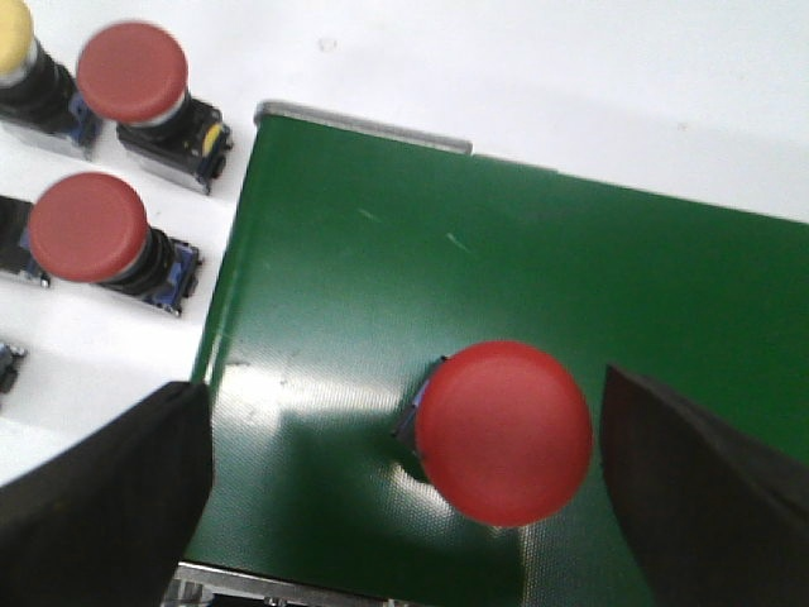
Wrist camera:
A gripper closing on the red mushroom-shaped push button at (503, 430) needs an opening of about 4 cm.
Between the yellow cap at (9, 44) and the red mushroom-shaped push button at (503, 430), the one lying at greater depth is the yellow cap.
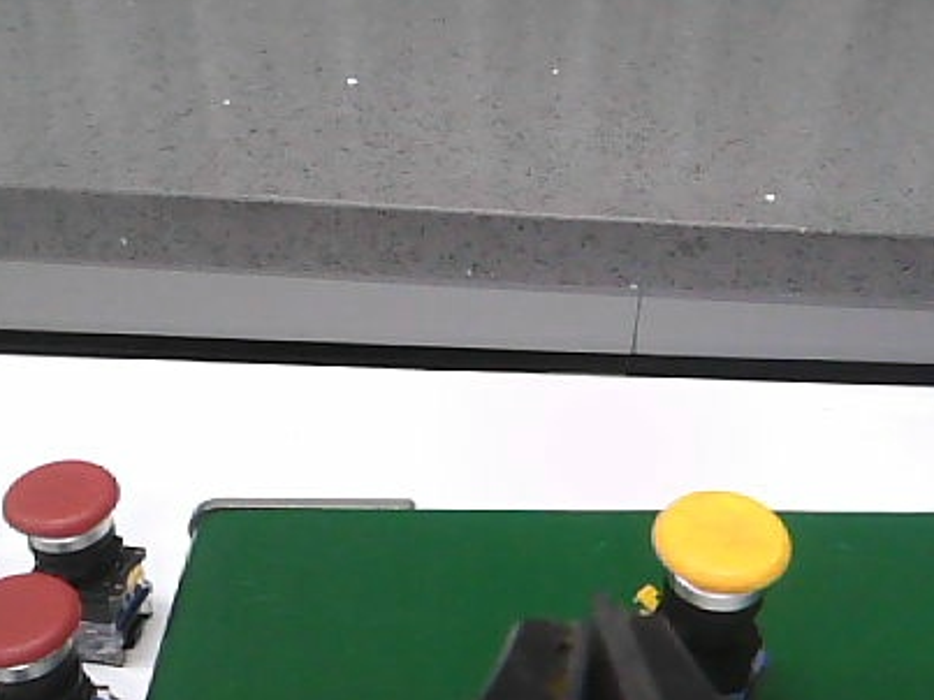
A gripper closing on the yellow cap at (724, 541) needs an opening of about 4 cm.
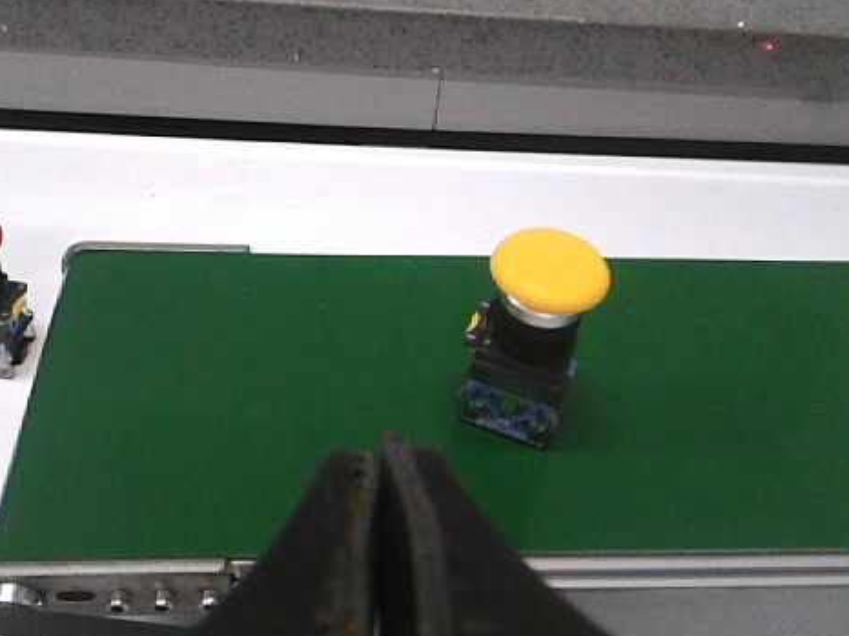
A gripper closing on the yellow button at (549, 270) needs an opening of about 4 cm.
